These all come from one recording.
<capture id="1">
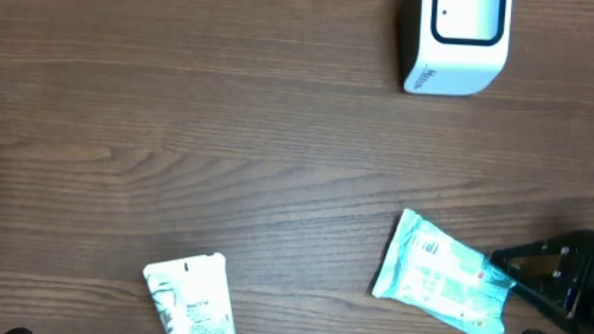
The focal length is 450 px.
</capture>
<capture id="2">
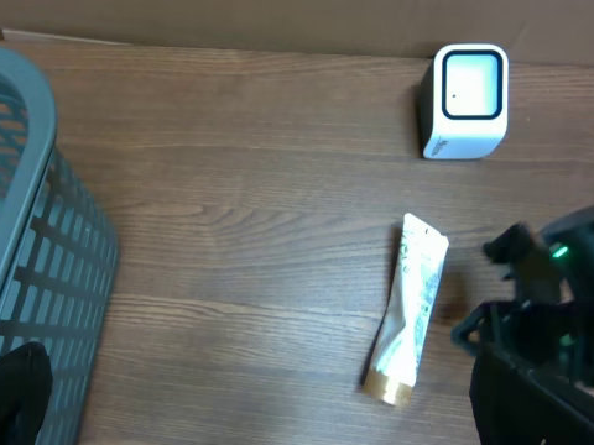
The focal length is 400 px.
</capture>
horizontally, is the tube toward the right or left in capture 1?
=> left
